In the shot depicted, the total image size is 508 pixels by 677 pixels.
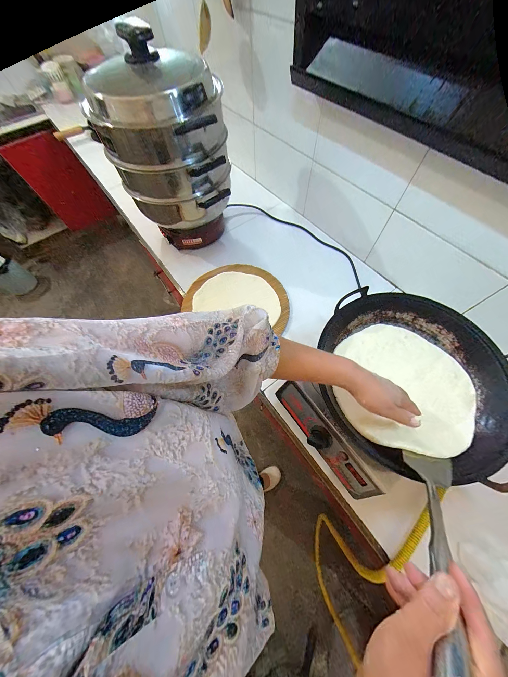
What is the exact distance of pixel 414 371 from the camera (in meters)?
0.48

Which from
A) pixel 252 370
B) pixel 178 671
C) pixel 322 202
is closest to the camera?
pixel 178 671

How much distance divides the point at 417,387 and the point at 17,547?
0.59 metres

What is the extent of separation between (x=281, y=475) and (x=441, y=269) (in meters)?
1.16

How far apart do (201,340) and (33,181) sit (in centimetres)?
174.9

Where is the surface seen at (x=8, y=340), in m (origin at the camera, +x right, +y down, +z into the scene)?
(-0.178, 0.002, 0.159)

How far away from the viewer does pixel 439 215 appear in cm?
59.8

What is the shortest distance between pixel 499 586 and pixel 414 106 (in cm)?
95.7

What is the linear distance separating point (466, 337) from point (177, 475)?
630mm

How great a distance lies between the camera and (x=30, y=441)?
0.459 feet

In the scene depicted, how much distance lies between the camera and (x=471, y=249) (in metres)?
0.60

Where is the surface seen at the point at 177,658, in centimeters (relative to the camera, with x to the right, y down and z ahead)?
(-4.8, 20.3, 13.9)

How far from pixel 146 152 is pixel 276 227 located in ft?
1.65

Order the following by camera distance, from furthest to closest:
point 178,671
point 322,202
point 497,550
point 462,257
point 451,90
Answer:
1. point 322,202
2. point 462,257
3. point 497,550
4. point 451,90
5. point 178,671

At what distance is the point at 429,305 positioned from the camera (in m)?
0.52

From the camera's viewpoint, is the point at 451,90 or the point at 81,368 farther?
the point at 451,90

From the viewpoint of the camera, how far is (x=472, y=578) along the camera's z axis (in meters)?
0.44

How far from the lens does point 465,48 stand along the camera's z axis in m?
0.36

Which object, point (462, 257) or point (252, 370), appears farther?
point (462, 257)

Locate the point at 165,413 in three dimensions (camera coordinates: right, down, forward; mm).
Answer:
(-88, 74, 217)

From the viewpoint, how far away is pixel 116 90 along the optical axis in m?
0.41

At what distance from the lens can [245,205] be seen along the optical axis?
97.5cm
